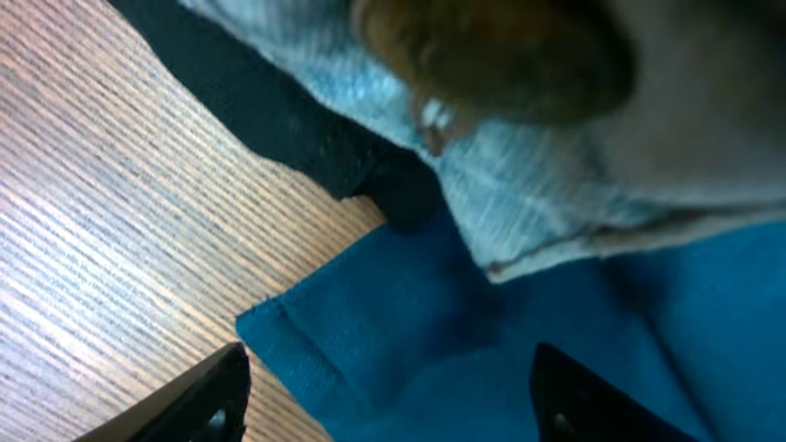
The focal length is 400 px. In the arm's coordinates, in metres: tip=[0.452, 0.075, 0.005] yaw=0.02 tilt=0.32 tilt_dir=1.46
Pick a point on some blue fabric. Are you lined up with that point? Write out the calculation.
Blue fabric: pixel (397, 341)
Where the gripper would land: (387, 334)
Offset right in the image ≈ 0.003 m
Offset up in the image ≈ -0.002 m
Image right, in the arm's axes = (cos(yaw), sin(yaw)) = (cos(0.02), sin(0.02)) = (1.000, 0.020)
Image up, in the arm's axes = (-sin(yaw), cos(yaw)) = (-0.020, 1.000)
Move = offset right × image right + offset up × image up = 0.003 × (1.000, 0.020) + (-0.002) × (-0.020, 1.000) = (0.003, -0.002) m
New position = tip + move = (0.452, 0.075) + (0.003, -0.002) = (0.455, 0.073) m
Length of the move = √(0.003² + (-0.002)²) = 0.004 m
Lined up (within 0.02 m)? 0.004 < 0.02, so yes
